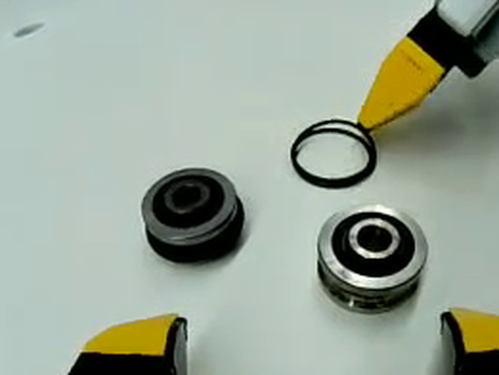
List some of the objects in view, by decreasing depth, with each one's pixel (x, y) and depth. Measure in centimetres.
- black rubber ring: [226, 240]; 15.7 cm
- silver metal bearing: [190, 215]; 15.3 cm
- silver metal bearing: [369, 257]; 13.6 cm

